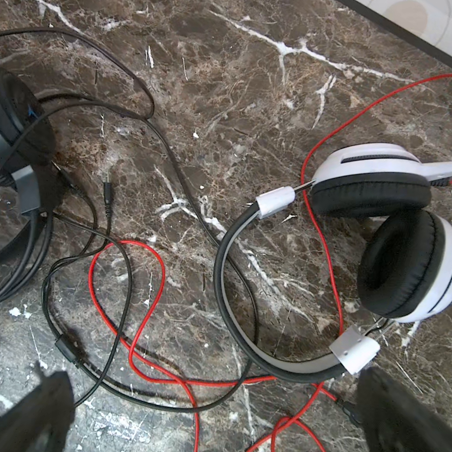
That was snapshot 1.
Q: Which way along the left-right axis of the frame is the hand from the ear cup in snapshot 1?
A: left
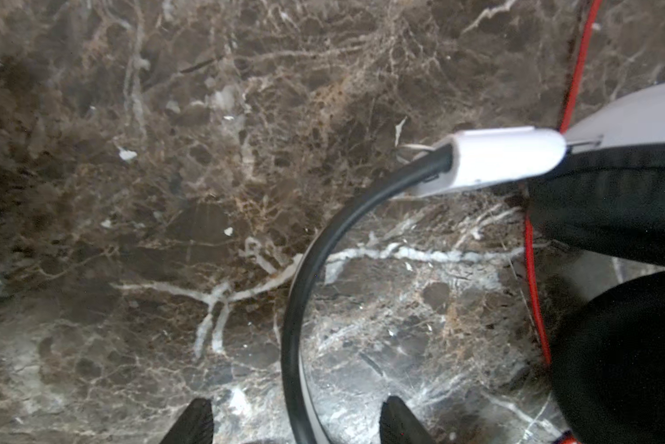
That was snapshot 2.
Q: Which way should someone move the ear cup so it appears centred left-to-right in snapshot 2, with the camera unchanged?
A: left
